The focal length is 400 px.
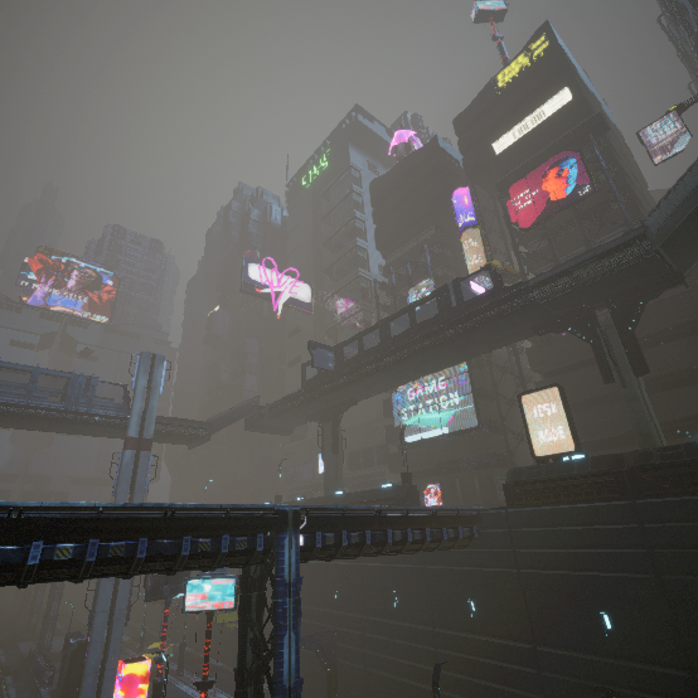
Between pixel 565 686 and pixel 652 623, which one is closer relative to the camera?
pixel 652 623

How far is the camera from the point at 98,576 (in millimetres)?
11594

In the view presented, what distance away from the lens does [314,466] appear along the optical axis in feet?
198

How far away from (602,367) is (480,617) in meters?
15.4

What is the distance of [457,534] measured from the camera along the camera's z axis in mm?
21651

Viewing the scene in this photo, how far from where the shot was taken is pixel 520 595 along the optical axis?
21.0m

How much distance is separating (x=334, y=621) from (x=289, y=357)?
48516mm

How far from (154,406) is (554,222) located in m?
39.6

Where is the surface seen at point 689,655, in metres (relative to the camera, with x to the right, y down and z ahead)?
(12.79, 11.55, 16.10)

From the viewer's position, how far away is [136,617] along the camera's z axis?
60.3 metres

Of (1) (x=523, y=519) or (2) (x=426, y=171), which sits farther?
(2) (x=426, y=171)

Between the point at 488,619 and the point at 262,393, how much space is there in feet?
201

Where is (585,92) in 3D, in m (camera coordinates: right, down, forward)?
(21.71, -23.74, 38.05)

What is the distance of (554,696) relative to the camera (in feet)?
61.6

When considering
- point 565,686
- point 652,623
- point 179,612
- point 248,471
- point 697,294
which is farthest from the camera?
point 248,471

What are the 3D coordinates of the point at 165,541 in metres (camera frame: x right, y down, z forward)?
(-5.78, 6.01, 12.46)

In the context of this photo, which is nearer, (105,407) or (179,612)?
(105,407)

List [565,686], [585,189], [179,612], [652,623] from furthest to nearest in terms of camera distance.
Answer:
1. [179,612]
2. [585,189]
3. [565,686]
4. [652,623]

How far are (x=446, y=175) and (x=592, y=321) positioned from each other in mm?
29260

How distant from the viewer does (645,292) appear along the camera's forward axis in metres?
23.0

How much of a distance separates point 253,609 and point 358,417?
39.8 meters

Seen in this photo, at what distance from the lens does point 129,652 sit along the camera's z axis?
44.3 m

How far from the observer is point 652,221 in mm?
21277
